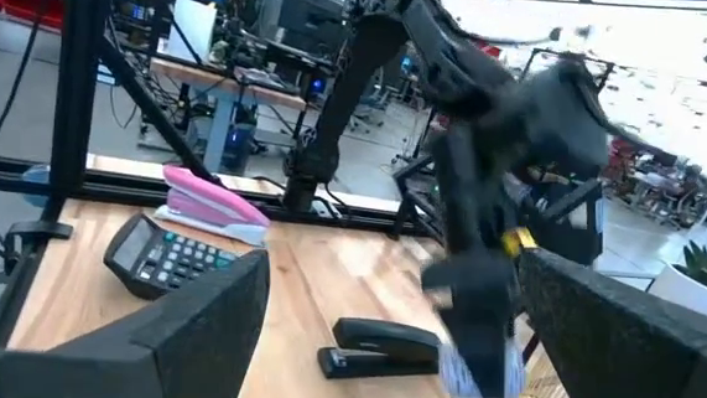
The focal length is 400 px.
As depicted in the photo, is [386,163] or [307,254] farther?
[386,163]

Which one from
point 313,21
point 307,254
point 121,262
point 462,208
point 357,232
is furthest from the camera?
point 313,21

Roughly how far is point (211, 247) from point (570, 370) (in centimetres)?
51.1

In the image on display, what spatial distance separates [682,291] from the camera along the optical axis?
44.6 cm

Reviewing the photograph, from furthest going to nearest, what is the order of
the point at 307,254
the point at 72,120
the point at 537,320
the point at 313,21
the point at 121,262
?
the point at 313,21 > the point at 307,254 > the point at 72,120 > the point at 121,262 > the point at 537,320

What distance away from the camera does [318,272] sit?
24.10 inches

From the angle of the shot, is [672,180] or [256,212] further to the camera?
[672,180]

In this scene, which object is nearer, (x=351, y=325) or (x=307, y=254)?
(x=351, y=325)

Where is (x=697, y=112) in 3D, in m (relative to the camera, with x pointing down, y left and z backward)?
(-0.914, -3.628, -4.127)

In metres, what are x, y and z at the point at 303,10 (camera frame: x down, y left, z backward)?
(-1.518, 0.399, -3.247)

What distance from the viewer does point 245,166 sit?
262.3 centimetres

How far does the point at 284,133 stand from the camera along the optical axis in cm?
330.4

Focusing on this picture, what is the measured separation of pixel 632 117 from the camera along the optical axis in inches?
175.01

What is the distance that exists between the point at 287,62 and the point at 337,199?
254.9 cm

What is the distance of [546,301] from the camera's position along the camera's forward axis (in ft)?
0.296

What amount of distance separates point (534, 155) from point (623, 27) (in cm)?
510.5

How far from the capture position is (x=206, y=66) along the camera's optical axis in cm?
192.0

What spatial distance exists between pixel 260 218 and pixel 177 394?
55.8 cm

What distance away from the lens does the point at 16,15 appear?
3.421 m

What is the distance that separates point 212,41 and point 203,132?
0.440m

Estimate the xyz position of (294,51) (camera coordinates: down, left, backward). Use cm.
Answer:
(-114.7, 46.2, -313.9)

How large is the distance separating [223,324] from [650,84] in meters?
5.489

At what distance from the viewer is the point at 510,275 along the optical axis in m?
0.247
